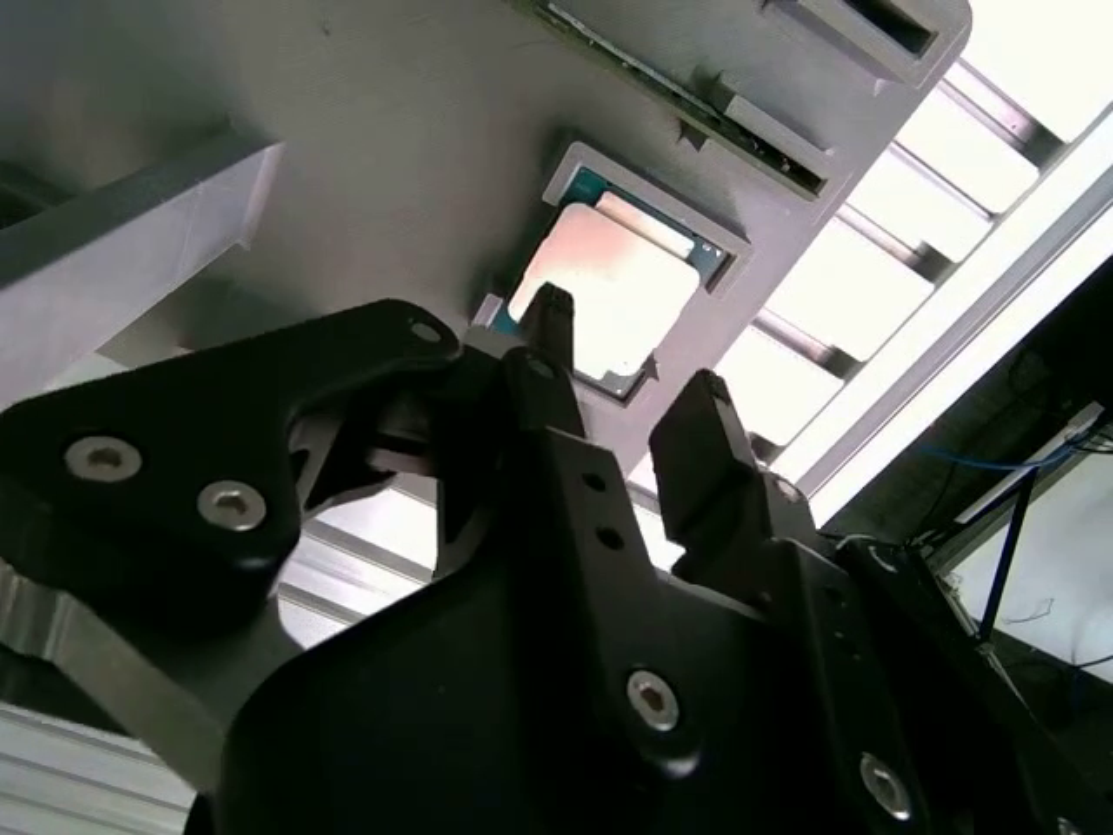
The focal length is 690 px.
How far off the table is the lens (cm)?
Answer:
Around 19.5 centimeters
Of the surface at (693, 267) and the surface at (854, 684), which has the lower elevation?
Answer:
The surface at (693, 267)
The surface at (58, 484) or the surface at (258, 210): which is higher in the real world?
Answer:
The surface at (58, 484)
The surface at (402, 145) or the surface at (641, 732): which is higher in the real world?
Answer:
The surface at (641, 732)
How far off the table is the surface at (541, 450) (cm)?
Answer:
Around 12.0 centimeters
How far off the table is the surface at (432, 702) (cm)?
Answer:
Around 15.7 centimeters
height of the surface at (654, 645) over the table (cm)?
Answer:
Around 14.9 centimeters
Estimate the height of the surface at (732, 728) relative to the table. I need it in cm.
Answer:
Around 15.4 centimeters
